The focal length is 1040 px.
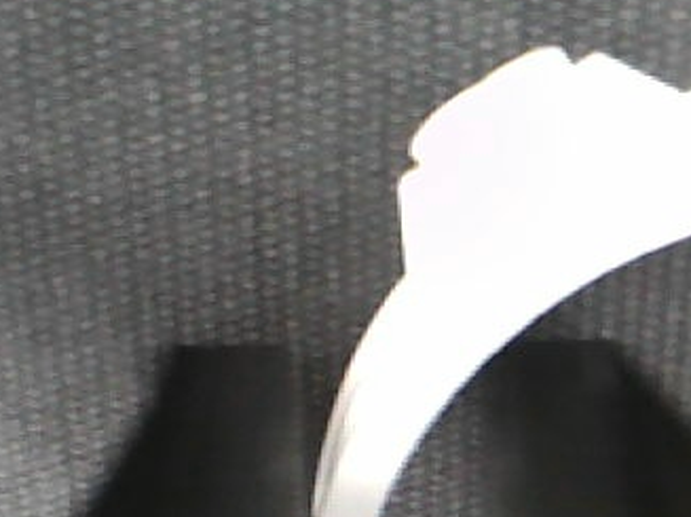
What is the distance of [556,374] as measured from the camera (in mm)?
103

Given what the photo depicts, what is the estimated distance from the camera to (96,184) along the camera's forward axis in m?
0.107

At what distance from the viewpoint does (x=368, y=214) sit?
111mm

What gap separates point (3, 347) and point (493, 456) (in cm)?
5.4

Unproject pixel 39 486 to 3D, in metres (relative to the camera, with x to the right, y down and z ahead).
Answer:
(-0.035, 0.026, 0.125)

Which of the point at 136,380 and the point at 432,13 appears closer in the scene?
the point at 432,13

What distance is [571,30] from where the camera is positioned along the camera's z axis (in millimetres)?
100

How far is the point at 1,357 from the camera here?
0.118 metres

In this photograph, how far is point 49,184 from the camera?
0.353ft

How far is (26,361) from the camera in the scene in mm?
118

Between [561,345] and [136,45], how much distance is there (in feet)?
0.171

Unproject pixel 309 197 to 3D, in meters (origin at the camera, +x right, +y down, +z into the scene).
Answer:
(-0.004, -0.006, 0.106)

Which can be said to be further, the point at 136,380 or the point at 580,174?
the point at 136,380

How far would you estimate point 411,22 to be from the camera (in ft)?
0.317

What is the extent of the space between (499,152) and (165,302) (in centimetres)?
4.0

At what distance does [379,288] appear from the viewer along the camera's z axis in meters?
0.117

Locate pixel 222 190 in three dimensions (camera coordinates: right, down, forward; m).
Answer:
(-0.012, -0.007, 0.106)

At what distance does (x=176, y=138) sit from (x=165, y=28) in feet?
0.036

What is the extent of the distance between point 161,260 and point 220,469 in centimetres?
2.7

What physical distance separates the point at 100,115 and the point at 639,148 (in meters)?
0.052

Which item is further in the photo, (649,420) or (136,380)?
(136,380)
